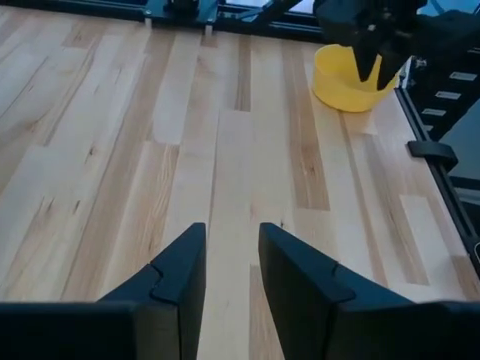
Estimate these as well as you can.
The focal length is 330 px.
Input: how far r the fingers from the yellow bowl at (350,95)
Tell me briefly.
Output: approx 418 mm
